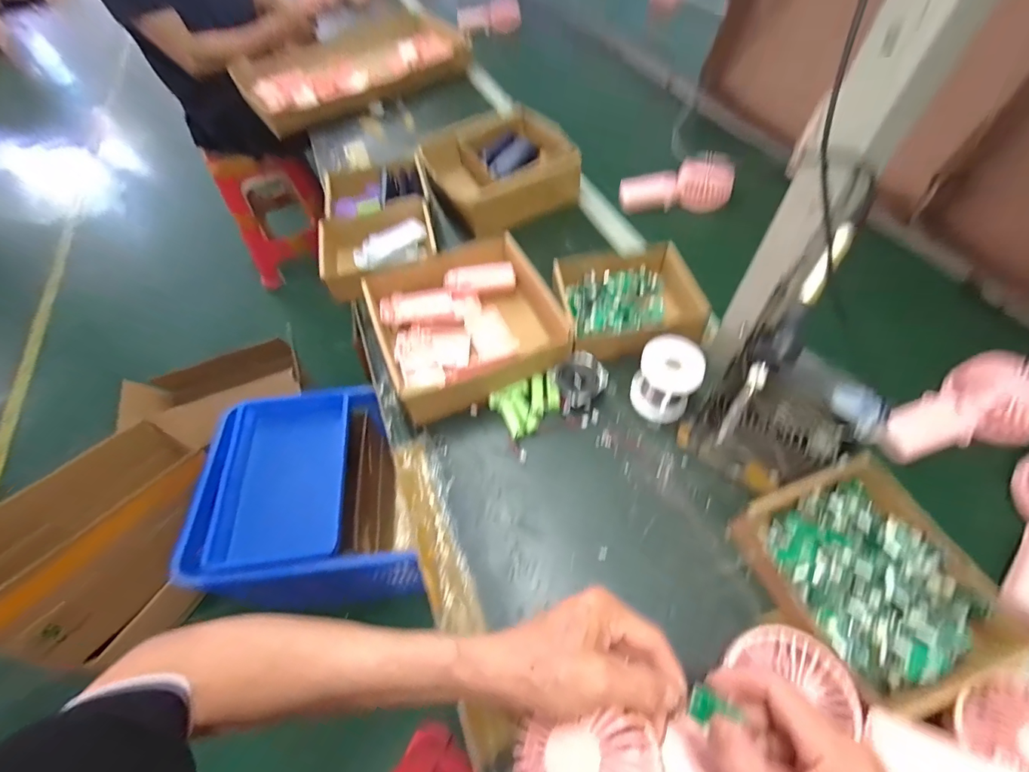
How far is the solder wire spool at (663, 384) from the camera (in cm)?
49.1
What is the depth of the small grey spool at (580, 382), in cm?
51.7
